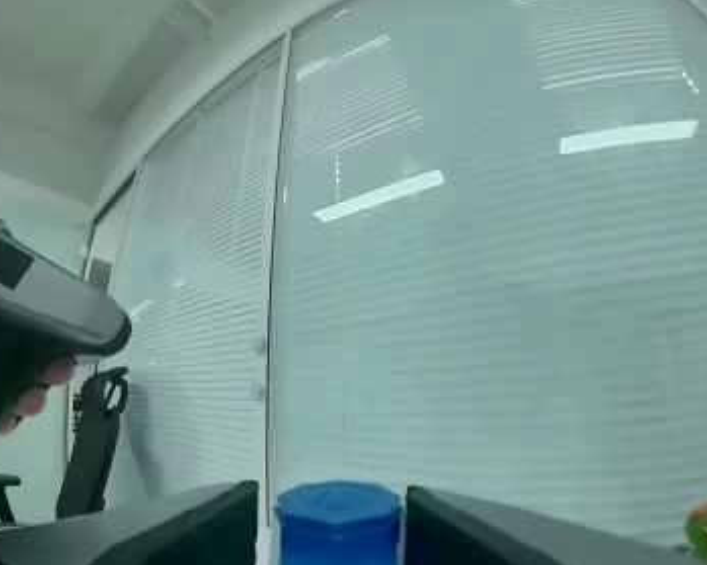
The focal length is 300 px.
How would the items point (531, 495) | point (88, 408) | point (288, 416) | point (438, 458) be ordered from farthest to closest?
point (88, 408), point (288, 416), point (438, 458), point (531, 495)

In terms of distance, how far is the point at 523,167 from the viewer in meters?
0.474

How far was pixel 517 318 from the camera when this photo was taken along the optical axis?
411 mm

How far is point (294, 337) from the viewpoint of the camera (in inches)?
23.55

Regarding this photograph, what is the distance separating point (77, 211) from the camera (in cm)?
189.3

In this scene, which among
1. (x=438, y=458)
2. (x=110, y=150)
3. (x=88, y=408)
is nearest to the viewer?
(x=438, y=458)

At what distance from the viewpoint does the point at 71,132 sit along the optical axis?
1946mm

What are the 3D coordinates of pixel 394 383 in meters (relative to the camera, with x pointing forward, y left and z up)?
(0.471, -0.067, -0.160)

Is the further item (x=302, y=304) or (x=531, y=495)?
(x=302, y=304)

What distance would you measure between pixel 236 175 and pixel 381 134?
0.473 m

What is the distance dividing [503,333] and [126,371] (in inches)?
41.60

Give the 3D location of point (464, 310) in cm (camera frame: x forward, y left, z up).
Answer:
(45.4, -16.9, -3.9)

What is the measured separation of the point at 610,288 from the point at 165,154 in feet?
5.616

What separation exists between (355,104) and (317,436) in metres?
0.752

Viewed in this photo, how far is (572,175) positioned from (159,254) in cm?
121.3

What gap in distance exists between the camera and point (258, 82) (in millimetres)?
1042

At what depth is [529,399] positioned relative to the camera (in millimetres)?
367

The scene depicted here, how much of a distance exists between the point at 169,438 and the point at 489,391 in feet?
2.745

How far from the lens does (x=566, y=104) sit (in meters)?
0.463

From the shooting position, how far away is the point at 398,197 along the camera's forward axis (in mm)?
582

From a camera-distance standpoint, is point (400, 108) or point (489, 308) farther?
point (400, 108)

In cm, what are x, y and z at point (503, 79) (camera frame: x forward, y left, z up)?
(54.3, -29.3, 40.5)

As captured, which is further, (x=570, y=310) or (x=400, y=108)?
(x=400, y=108)
